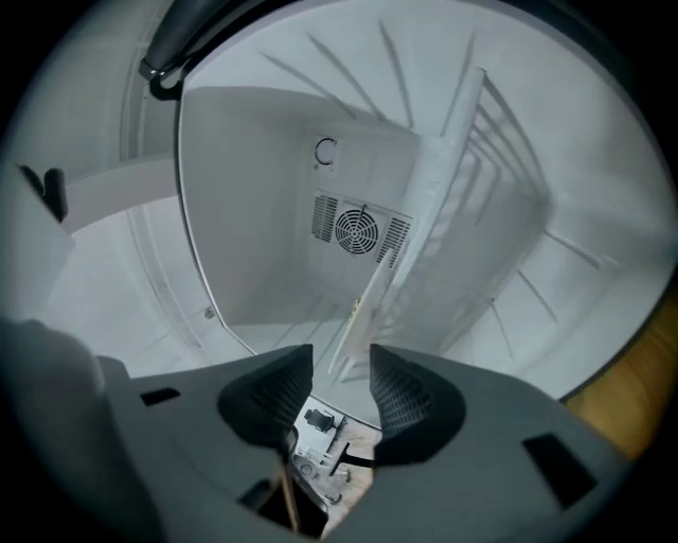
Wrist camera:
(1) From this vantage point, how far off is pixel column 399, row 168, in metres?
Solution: ~0.201m
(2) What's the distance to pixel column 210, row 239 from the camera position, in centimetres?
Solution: ~17.8cm
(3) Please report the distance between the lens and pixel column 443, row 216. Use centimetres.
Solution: ~20.7cm
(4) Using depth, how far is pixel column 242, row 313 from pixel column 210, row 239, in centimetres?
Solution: ~15.8cm
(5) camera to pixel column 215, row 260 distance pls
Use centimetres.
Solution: ~19.7cm
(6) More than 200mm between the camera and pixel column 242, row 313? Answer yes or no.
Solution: Yes
